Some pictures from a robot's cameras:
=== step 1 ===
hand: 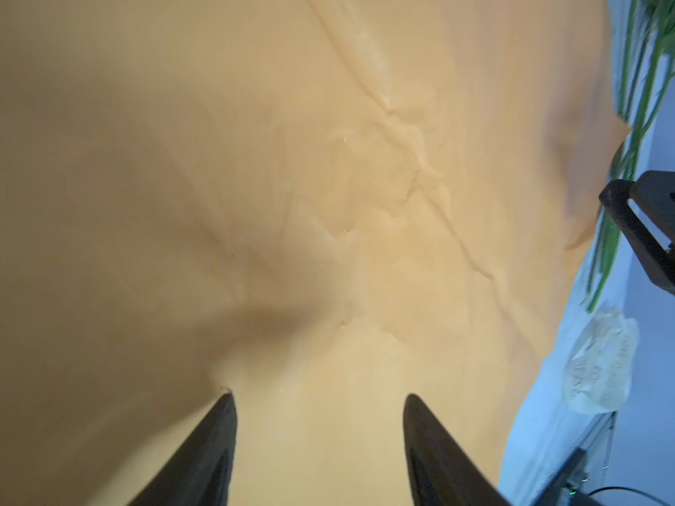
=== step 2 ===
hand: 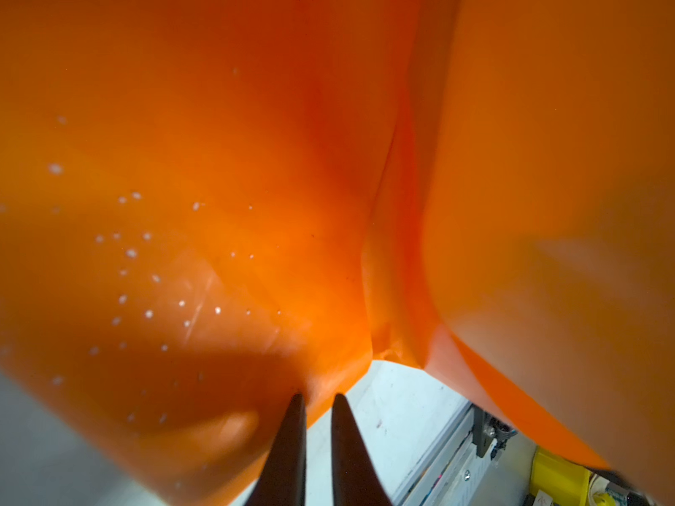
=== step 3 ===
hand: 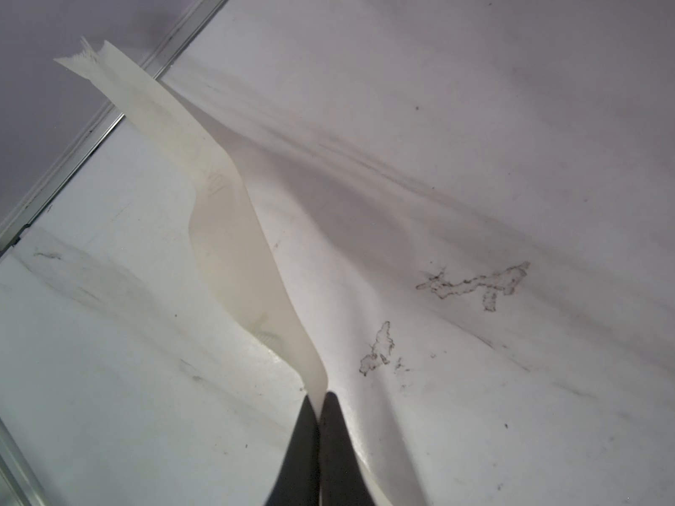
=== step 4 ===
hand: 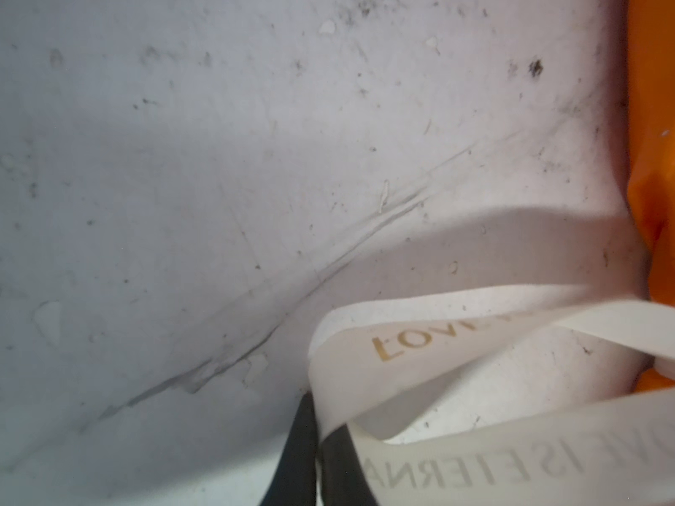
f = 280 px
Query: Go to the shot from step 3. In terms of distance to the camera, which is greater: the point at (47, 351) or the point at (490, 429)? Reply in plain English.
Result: The point at (47, 351).
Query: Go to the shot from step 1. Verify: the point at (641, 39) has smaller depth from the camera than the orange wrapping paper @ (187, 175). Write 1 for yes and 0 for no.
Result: 0
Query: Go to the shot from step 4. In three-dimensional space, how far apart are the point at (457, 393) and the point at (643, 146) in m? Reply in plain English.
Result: That's roughly 0.115 metres.
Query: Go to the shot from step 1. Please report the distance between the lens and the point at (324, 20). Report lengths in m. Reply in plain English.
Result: Close to 0.103 metres.
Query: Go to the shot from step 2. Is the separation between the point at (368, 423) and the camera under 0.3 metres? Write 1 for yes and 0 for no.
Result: 1
